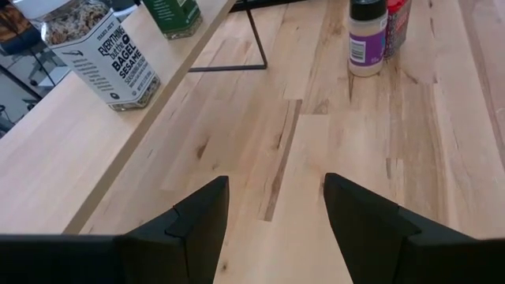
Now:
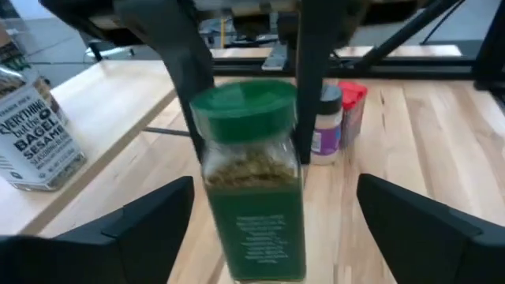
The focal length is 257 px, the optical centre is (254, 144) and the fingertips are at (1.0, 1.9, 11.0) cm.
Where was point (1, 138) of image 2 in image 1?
[103, 59]
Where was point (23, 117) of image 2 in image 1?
[113, 42]
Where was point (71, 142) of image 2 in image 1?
[147, 65]
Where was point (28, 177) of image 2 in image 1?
[124, 96]
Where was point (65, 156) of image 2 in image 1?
[146, 78]
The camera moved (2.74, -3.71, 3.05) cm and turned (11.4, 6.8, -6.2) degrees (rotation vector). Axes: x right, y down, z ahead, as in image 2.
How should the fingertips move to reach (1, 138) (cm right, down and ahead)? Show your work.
Same point in image 1: (103, 59)
Lens distortion: small
Corrected for the turn = (103, 59) rotated by (-11.4, -6.8, 6.2) degrees = (76, 91)
Shift in x = 76 - 1 = 75 px
Pixels from centre = 76 - 254 = -178 px
Depth = (focal length * move right - pixels from centre * move ahead) / shift = (257 * 2.74 - (-178) * 3.05) / 75 = (704.18 - (-542.9)) / 75 = 1247.08 / 75 = 16.6 cm
Right of the camera: about -16.6 cm
Down from the camera: about -0.4 cm
Offset = (right, down, depth) - fingertips = (-16.6, -0.4, 16.6) - (1.0, 1.9, 11.0) = (-17.6, -2.3, 5.6) cm
Between the fingers? no
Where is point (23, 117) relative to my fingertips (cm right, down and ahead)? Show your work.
Same point in image 1: (113, 42)
Lens distortion: small
Corrected for the turn = (113, 42) rotated by (-11.4, -6.8, 6.2) degrees = (91, 76)
Shift in x = 91 - 23 = 68 px
Pixels from centre = 91 - 254 = -163 px
Depth = (focal length * move right - pixels from centre * move ahead) / shift = (257 * 2.74 - (-163) * 3.05) / 68 = (704.18 - (-497.15)) / 68 = 1201.33 / 68 = 17.7 cm
Right of the camera: about -16.2 cm
Down from the camera: about -1.8 cm
Offset = (right, down, depth) - fingertips = (-16.2, -1.8, 17.7) - (1.0, 1.9, 11.0) = (-17.2, -3.7, 6.7) cm
Between the fingers? no
